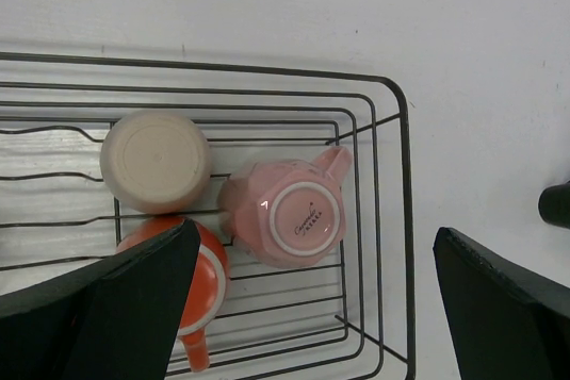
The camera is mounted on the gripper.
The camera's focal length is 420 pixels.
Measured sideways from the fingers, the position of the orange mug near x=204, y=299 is 0.071 m to the left.
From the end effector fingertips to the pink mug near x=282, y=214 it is 0.114 m.
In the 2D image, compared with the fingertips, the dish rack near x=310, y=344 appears lower.
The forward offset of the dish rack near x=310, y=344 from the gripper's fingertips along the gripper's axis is 0.058 m.
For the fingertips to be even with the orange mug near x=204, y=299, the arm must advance 0.023 m.
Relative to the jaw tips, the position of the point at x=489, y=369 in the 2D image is lower.
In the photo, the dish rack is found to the left of the gripper.
